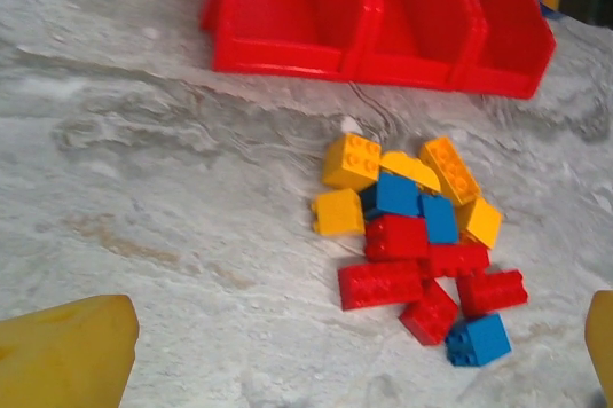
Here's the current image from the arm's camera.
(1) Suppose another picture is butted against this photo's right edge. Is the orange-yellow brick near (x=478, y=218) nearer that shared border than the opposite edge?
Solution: yes
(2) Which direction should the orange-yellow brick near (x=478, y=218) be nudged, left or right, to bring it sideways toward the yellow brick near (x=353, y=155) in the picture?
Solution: left
